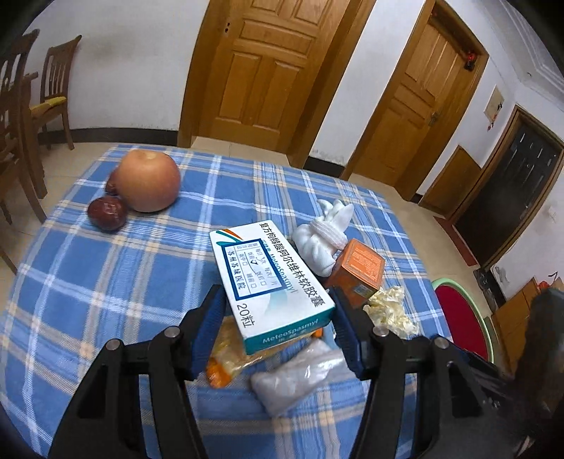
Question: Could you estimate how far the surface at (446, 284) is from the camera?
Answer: I'd estimate 32.3 centimetres.

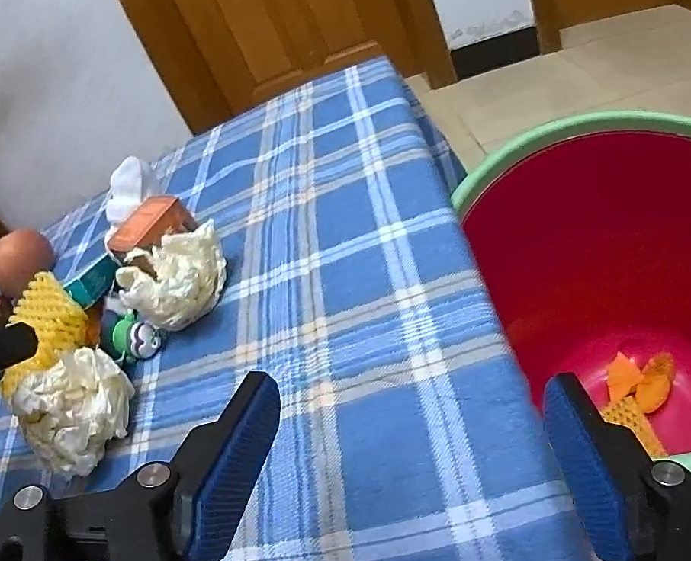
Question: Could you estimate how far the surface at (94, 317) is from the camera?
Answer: I'd estimate 28.2 centimetres.

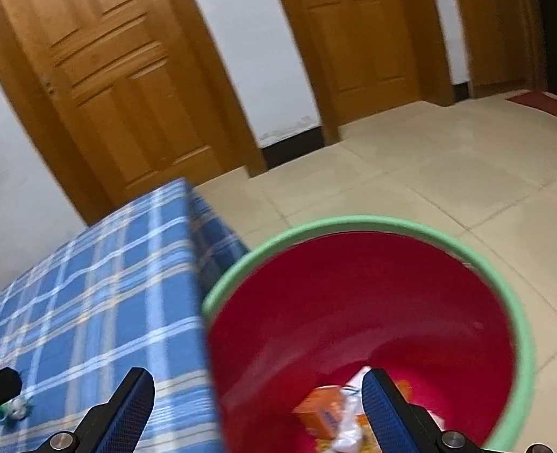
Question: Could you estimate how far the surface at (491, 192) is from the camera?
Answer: I'd estimate 108.8 centimetres.

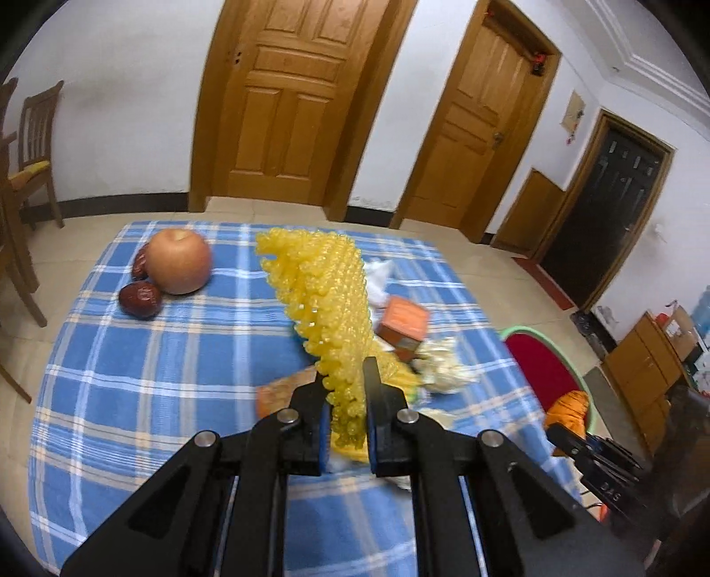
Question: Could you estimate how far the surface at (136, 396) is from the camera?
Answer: I'd estimate 15.7 centimetres.

